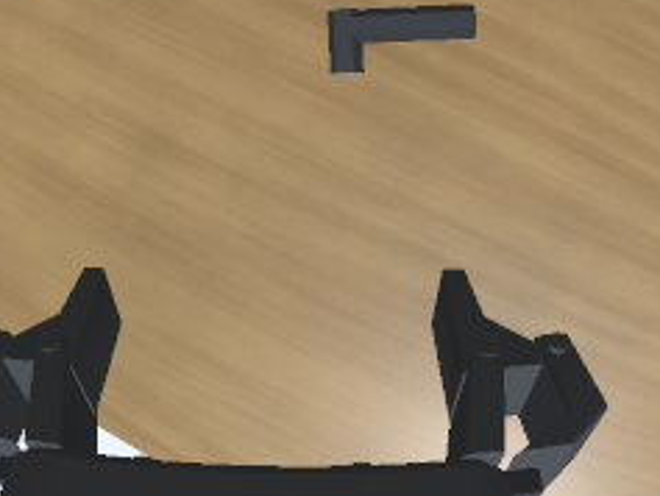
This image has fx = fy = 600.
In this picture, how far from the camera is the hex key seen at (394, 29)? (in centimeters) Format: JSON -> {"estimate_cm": 12.8}
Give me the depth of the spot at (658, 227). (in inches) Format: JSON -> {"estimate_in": 5.4}
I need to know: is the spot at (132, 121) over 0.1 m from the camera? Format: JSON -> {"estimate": true}
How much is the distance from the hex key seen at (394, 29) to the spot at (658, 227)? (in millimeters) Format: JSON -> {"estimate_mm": 83}
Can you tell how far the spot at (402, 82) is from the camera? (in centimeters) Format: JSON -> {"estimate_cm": 13.8}
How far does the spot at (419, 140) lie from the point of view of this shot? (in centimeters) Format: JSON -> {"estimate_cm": 14.1}
